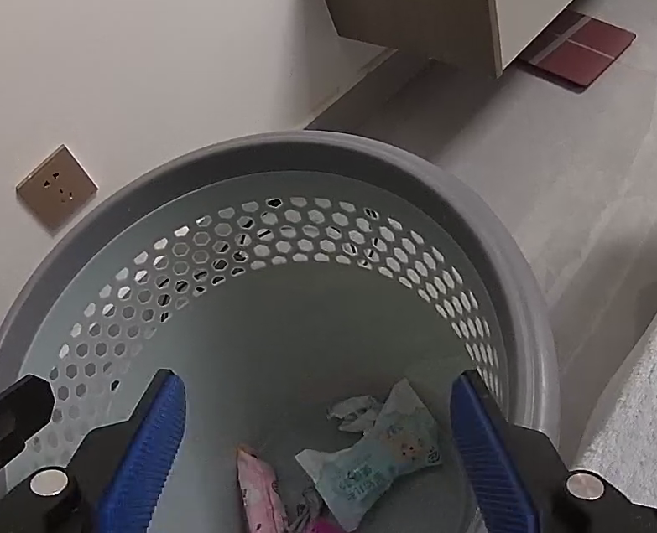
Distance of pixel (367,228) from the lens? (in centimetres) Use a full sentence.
The camera is separated from pixel (367,228) by 26.9 cm.

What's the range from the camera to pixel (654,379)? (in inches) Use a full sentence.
Pixel (654,379) is at a depth of 6.1 in.

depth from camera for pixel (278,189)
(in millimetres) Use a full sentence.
Pixel (278,189) has a depth from the camera of 274 mm.

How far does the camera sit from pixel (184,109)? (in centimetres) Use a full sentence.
The z-distance from the camera to pixel (184,109) is 70.1 cm.

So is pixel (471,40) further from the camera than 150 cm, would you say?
nope

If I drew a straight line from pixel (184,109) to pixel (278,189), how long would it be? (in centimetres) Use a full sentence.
The straight-line distance between pixel (184,109) and pixel (278,189) is 50.0 cm.

